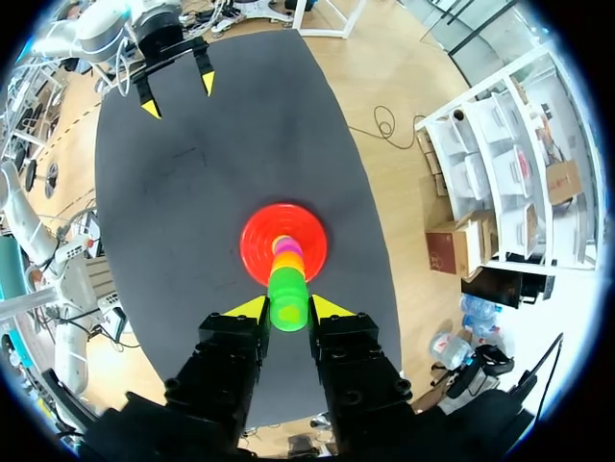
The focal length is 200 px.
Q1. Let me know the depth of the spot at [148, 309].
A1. 36.9 centimetres.

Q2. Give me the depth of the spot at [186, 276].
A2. 38.3 centimetres.

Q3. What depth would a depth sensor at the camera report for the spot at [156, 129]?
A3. 36.8 centimetres.

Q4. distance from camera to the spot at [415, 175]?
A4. 123.0 centimetres.

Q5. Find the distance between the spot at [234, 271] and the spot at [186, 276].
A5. 11.2 centimetres.

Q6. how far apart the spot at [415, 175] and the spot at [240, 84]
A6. 128.3 centimetres.

